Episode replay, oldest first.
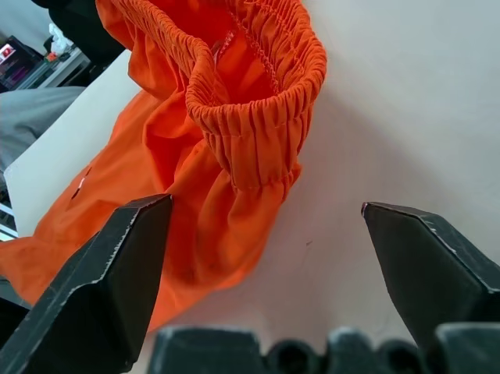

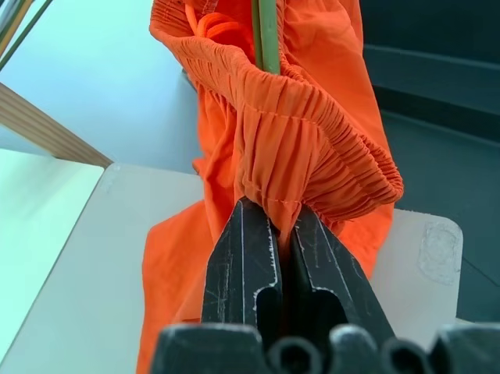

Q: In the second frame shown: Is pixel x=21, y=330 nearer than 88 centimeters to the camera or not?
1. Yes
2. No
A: 1. Yes
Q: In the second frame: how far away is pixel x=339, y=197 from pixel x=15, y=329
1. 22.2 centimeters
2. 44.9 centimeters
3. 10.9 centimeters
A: 2. 44.9 centimeters
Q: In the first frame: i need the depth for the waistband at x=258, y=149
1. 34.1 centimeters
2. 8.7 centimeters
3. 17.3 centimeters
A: 2. 8.7 centimeters
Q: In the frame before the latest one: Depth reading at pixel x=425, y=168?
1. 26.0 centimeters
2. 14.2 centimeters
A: 2. 14.2 centimeters
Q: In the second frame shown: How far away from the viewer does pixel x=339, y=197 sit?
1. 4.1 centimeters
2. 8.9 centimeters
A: 2. 8.9 centimeters
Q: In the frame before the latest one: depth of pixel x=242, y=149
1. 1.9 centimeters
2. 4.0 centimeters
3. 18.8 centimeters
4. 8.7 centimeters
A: 4. 8.7 centimeters
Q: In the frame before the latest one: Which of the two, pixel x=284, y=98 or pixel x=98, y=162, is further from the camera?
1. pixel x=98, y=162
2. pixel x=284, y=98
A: 1. pixel x=98, y=162
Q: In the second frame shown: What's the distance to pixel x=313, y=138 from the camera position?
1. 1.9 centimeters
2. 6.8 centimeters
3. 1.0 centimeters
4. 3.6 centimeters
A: 2. 6.8 centimeters
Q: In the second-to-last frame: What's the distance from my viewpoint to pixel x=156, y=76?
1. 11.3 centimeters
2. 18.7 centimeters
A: 2. 18.7 centimeters
